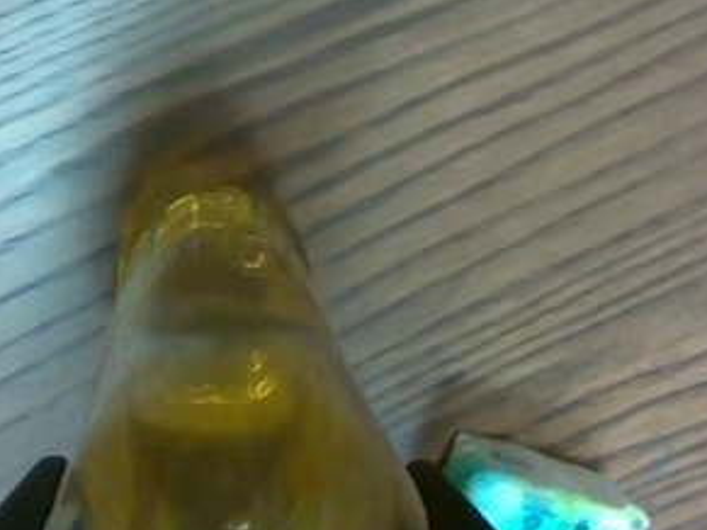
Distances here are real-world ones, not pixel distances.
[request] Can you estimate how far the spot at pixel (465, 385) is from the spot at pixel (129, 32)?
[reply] 13.1 centimeters
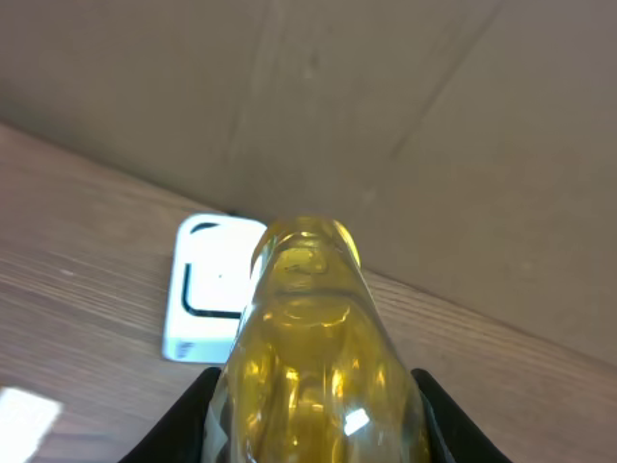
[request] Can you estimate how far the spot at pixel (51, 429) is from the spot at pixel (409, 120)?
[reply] 38.2 centimeters
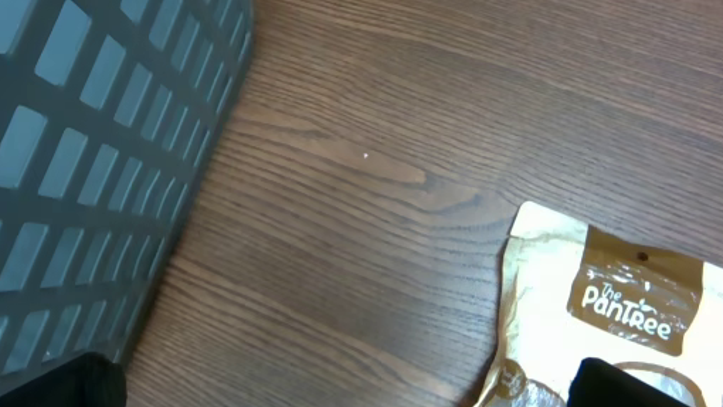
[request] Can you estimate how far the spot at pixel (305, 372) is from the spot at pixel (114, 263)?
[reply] 14.5 centimeters
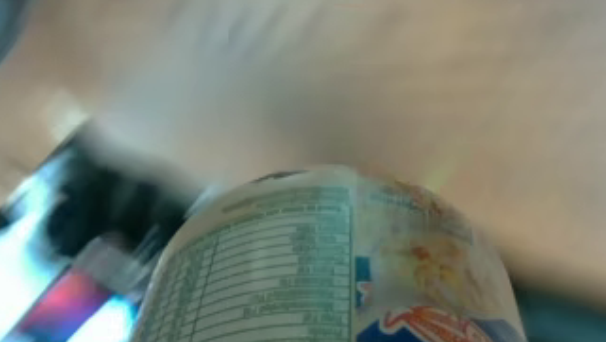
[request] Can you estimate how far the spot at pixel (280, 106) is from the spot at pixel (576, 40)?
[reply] 22.0 centimeters
